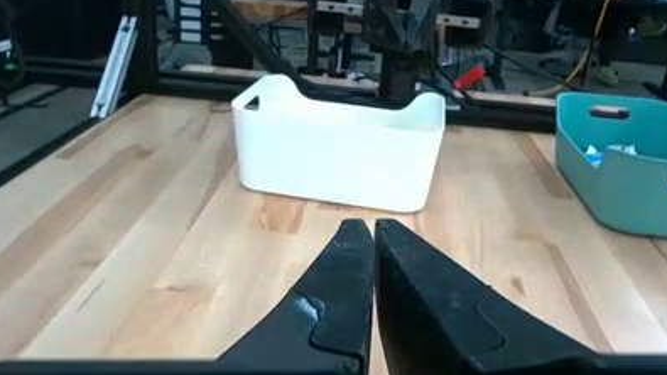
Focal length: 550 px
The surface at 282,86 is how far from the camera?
Around 59.6 centimeters.
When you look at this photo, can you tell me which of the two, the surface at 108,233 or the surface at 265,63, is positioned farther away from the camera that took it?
I think the surface at 265,63.
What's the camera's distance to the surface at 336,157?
The depth is 48.5 centimeters.
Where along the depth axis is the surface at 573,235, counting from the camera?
Approximately 49.1 centimeters.
